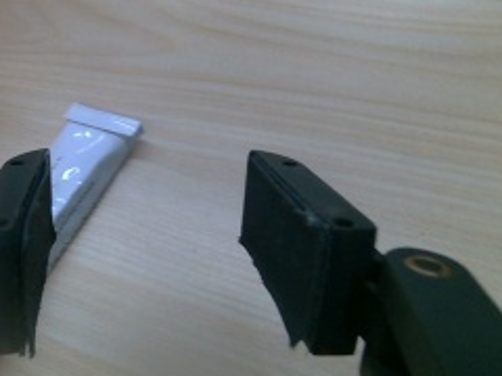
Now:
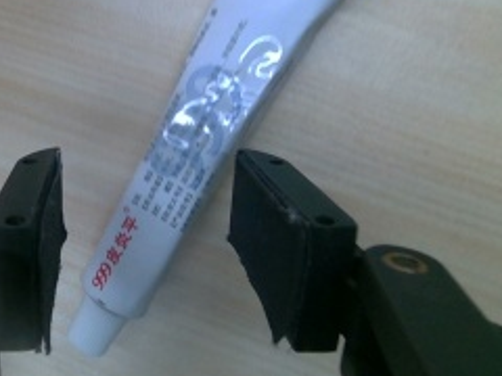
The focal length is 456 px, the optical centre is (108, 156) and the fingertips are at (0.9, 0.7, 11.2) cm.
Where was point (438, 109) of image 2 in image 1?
[199, 220]
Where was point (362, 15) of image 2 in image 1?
[145, 161]
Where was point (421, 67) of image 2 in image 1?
[185, 193]
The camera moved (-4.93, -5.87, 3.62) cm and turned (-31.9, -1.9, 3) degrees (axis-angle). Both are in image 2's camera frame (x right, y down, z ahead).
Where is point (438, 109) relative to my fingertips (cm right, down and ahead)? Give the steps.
Match in image 1: (199, 220)
Lens distortion: small
With the camera's turn undone = (199, 220) rotated by (31.9, 1.9, -3) degrees = (220, -53)
Parallax in x = 220 − 438 = -218 px
Pixels from centre = 220 − 108 = 112 px
Depth = (focal length × move right − pixels from centre × move ahead) ÷ parallax = (456 × (-4.93) − 112 × 3.62) ÷ (-218) = (-2248.08 − 405.44) ÷ (-218) = -2653.52 ÷ (-218) = 12.2 cm
Right of the camera = (x − centre x) × depth ÷ focal length = (438 − 108) × 12.2 ÷ 456 = 8.8 cm
Down from the camera = (y − centre y) × depth ÷ focal length = (109 − 156) × 12.2 ÷ 456 = -1.3 cm
From the fingertips = (right, down, depth) − fingertips = (8.8, -1.3, 12.2) − (0.9, 0.7, 11.2) = (7.9, -2.0, 1.0) cm
Between the fingers? no
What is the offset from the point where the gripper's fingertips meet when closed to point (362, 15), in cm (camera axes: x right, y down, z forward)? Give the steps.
Match in image 1: (145, 161)
Lens distortion: small
With the camera's turn undone = (145, 161) rotated by (31.9, 1.9, -3) degrees = (161, -124)
Parallax in x = 161 − 362 = -201 px
Pixels from centre = 161 − 108 = 53 px
Depth = (focal length × move right − pixels from centre × move ahead) ÷ parallax = (456 × (-4.93) − 53 × 3.62) ÷ (-201) = (-2248.08 − 191.86) ÷ (-201) = -2439.94 ÷ (-201) = 12.1 cm
Right of the camera = (x − centre x) × depth ÷ focal length = (362 − 108) × 12.1 ÷ 456 = 6.7 cm
Down from the camera = (y − centre y) × depth ÷ focal length = (15 − 156) × 12.1 ÷ 456 = -3.7 cm
From the fingertips = (right, down, depth) − fingertips = (6.7, -3.7, 12.1) − (0.9, 0.7, 11.2) = (5.8, -4.4, 0.9) cm
Between the fingers? no
